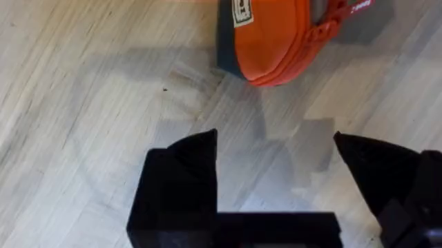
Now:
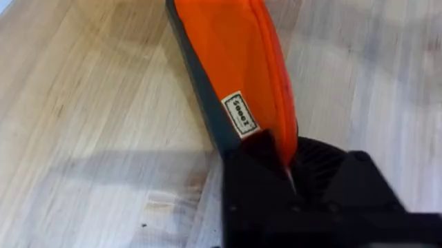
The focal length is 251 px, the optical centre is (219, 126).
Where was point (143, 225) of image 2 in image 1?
[164, 90]
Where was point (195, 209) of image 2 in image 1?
[213, 90]
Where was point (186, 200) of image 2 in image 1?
[207, 80]
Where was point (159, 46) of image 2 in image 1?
out of view
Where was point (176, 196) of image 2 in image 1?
[198, 73]
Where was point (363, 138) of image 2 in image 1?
[404, 73]
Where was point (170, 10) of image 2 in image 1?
out of view
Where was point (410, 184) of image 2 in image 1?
[428, 132]
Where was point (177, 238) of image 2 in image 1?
[191, 110]
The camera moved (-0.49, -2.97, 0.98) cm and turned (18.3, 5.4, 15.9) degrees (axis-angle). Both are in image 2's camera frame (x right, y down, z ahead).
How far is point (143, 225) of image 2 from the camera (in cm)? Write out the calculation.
Match in image 1: (164, 90)
Lens distortion: small
Without the rotation = (164, 90) rotated by (-18.3, -5.4, -15.9) degrees = (141, 191)
Shift in y = 191 - 225 = -34 px
Pixels from centre = 191 - 126 = 65 px
Depth = (focal length * move down - pixels from centre * move ahead) / shift = (251 * (-2.97) - 65 * 0.98) / (-34) = (-745.47 - 63.7) / (-34) = -809.17 / (-34) = 23.8 cm
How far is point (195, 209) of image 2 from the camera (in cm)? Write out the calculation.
Match in image 1: (213, 90)
Lens distortion: small
Without the rotation = (213, 90) rotated by (-18.3, -5.4, -15.9) degrees = (191, 176)
Shift in y = 176 - 209 = -33 px
Pixels from centre = 176 - 126 = 50 px
Depth = (focal length * move down - pixels from centre * move ahead) / shift = (251 * (-2.97) - 50 * 0.98) / (-33) = (-745.47 - 49) / (-33) = -794.47 / (-33) = 24.1 cm
